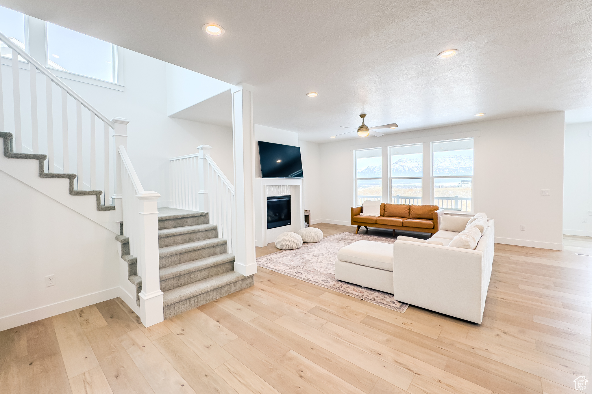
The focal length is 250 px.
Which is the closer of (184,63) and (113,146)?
(184,63)

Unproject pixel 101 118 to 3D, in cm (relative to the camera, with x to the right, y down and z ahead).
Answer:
(-216, -87, 281)

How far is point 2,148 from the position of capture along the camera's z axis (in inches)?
88.8

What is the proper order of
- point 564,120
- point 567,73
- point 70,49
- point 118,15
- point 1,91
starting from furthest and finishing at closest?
point 564,120, point 70,49, point 567,73, point 1,91, point 118,15

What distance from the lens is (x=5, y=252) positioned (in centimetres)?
227

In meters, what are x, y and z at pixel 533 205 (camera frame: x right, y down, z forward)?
(4.58, 0.17, 4.88)

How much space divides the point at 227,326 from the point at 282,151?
163 inches

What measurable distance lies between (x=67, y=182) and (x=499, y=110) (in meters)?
6.39

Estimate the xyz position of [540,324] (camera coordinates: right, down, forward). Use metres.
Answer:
(2.21, 1.15, 2.28)

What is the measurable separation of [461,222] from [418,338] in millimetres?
3297

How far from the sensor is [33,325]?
2332mm

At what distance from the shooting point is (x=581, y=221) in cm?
562

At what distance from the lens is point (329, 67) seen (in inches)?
107

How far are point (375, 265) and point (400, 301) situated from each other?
1.46ft

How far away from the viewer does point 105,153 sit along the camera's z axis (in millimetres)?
2807

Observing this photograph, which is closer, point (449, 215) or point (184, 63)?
point (184, 63)

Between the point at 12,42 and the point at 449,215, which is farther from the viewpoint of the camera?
the point at 449,215

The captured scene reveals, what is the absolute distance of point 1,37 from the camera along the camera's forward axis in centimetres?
222

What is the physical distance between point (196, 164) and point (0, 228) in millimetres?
2196

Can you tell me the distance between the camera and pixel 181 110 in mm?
4219

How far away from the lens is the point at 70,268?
2596mm

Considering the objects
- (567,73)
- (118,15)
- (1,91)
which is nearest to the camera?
(118,15)

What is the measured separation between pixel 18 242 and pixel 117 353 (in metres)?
1.47
